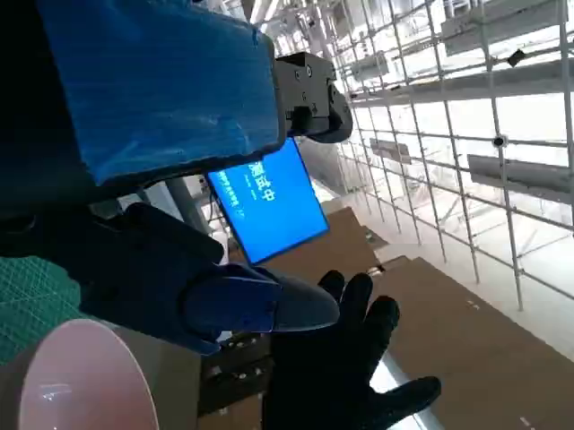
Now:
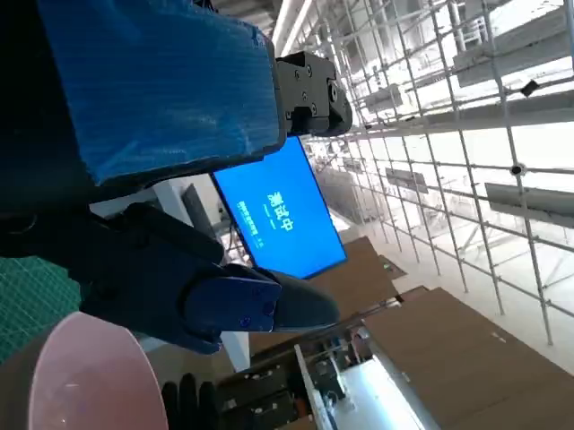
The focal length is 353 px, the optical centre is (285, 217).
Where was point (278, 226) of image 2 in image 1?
[259, 196]
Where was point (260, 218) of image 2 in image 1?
[241, 188]
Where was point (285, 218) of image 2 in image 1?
[267, 188]
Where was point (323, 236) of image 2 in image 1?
[305, 207]
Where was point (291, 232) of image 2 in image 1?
[272, 202]
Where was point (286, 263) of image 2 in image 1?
[268, 235]
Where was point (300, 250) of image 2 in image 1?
[281, 221]
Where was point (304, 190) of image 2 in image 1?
[286, 160]
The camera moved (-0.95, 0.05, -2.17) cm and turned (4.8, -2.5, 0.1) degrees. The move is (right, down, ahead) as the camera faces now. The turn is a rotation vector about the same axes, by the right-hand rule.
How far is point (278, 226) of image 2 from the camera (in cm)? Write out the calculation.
In image 1: (259, 196)
Lens distortion: small
Without the rotation = (259, 196) rotated by (-4.8, 2.5, -0.1) degrees = (274, 226)
Parallax in x = 274 - 278 = -4 px, too small to triangulate
Estimated depth ≈ 130.5 cm
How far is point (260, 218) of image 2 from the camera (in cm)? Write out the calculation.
In image 1: (241, 188)
Lens distortion: small
Without the rotation = (241, 188) rotated by (-4.8, 2.5, -0.1) degrees = (257, 218)
Parallax in x = 257 - 260 = -3 px, too small to triangulate
Estimated depth ≈ 128.7 cm
